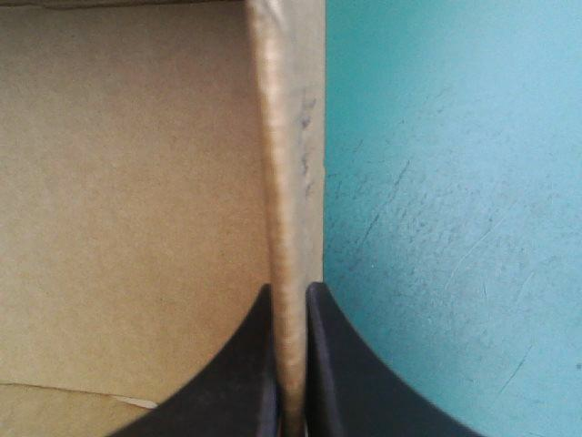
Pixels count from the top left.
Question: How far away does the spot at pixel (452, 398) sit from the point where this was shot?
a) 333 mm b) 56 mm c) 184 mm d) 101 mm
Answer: a) 333 mm

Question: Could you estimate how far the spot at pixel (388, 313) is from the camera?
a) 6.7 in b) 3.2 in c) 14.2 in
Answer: c) 14.2 in

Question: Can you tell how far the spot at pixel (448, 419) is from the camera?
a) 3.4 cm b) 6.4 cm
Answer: b) 6.4 cm

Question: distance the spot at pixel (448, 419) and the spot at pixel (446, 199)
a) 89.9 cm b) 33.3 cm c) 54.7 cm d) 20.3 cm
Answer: b) 33.3 cm

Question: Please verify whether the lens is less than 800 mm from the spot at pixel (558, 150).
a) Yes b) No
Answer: a) Yes

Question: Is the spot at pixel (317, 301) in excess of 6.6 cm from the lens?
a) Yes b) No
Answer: a) Yes

